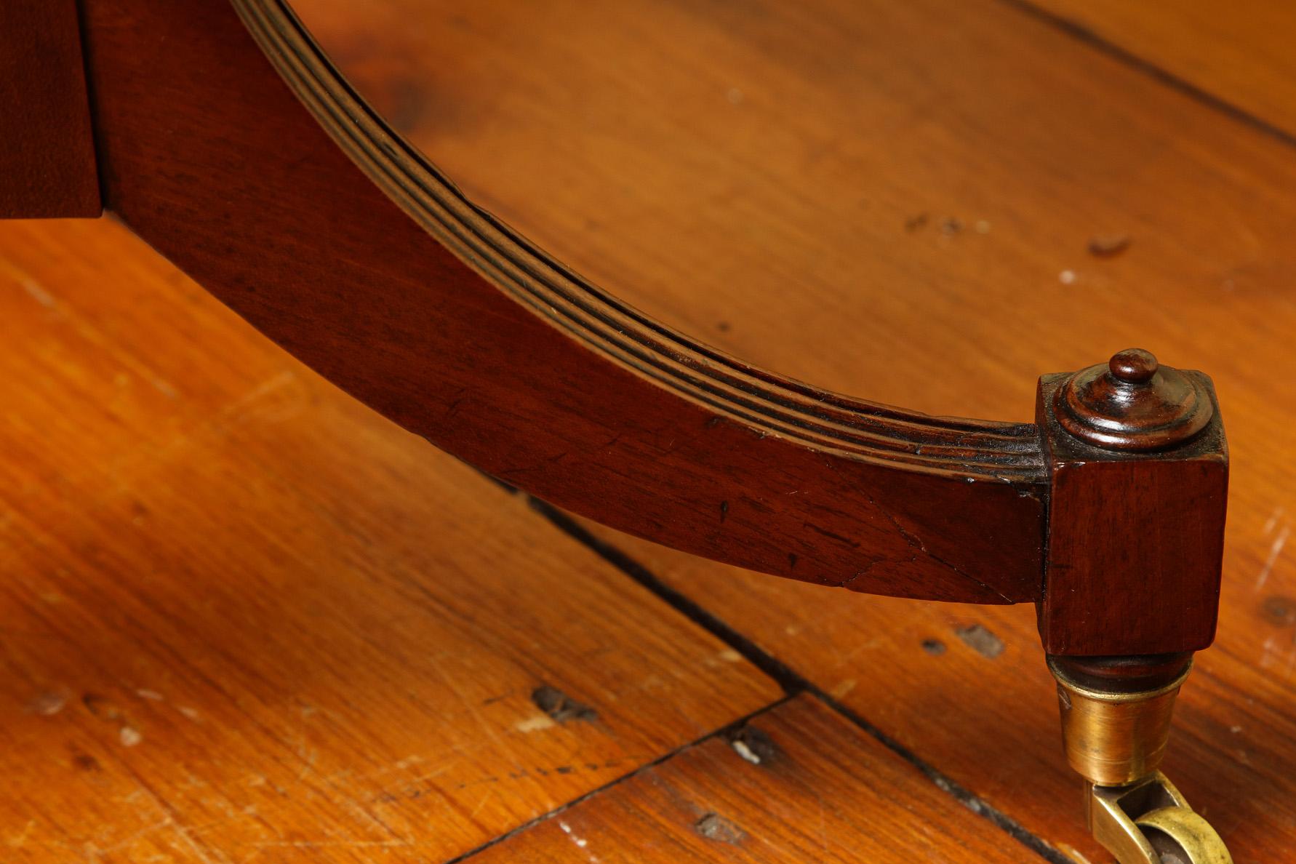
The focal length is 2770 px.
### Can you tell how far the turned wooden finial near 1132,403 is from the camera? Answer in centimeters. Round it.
about 69 centimeters

